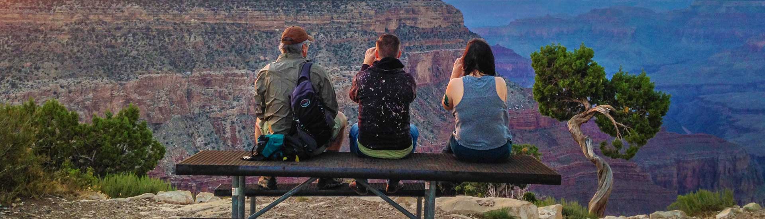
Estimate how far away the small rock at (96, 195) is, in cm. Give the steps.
Edge pixels: (81, 195), (107, 196)
Real size ≈ 29.8 cm
Apparent size = √((107 − 81)² + (196 − 195)²) = 26 px
Focal length ≈ 740 px
Distance = focal length × real size ÷ apparent size = 740 × 29.8 ÷ 26 = 848.2 cm
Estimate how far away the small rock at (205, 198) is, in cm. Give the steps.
Edge pixels: (194, 199), (220, 198)
Real size ≈ 32.1 cm
Apparent size = √((220 − 194)² + (199 − 198)²) = 26 px
Distance = focal length × real size ÷ apparent size = 740 × 32.1 ÷ 26 = 913.6 cm
